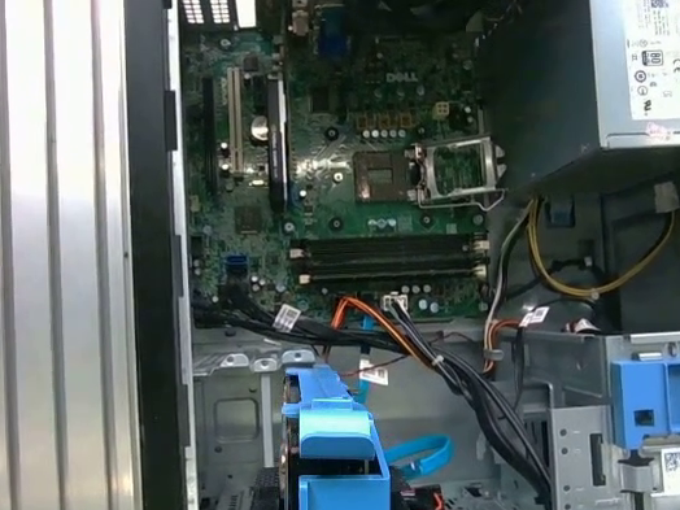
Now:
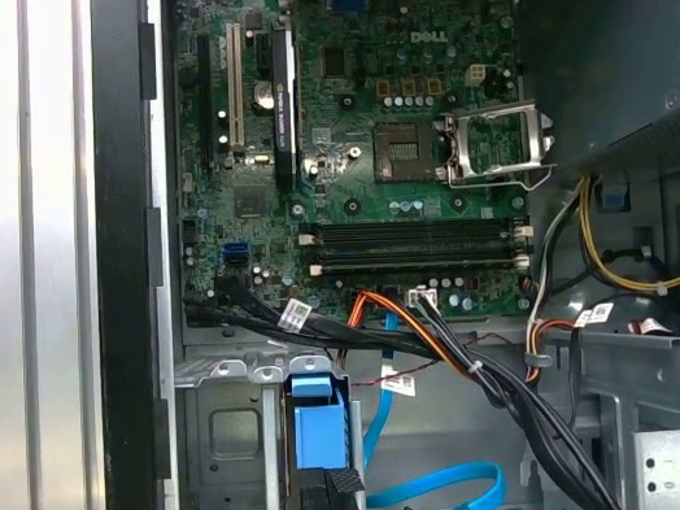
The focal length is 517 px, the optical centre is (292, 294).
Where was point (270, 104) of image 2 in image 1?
[265, 137]
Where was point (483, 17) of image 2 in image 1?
[448, 60]
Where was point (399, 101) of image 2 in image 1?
[375, 133]
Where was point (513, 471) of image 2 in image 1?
[470, 448]
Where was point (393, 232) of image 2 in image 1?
[371, 246]
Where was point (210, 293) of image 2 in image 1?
[215, 299]
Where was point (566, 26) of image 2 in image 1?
[514, 74]
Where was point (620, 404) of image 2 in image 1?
[553, 390]
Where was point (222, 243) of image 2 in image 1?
[224, 255]
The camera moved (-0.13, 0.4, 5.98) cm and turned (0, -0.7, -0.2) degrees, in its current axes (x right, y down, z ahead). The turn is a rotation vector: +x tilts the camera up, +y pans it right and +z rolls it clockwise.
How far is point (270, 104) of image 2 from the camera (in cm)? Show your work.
In image 1: (265, 137)
Lens distortion: small
Corrected for the turn = (265, 137) rotated by (0, 0.7, 0.2) degrees = (272, 137)
Shift in y = 137 − 104 = 33 px
Pixels from centre = 137 − 294 = -157 px
Depth = (focal length × move down − pixels from centre × move ahead) / shift = (517 × 0.4 − (-157) × 5.98) / 33 = (206.8 − (-938.86)) / 33 = 1145.66 / 33 = 34.7 cm
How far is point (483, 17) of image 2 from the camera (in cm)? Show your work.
In image 1: (448, 60)
Lens distortion: small
Corrected for the turn = (448, 60) rotated by (0, 0.7, 0.2) degrees = (456, 60)
Shift in y = 60 − 17 = 43 px
Pixels from centre = 60 − 294 = -234 px
Depth = (focal length × move down − pixels from centre × move ahead) / shift = (517 × 0.4 − (-234) × 5.98) / 43 = (206.8 − (-1399.32)) / 43 = 1606.12 / 43 = 37.4 cm
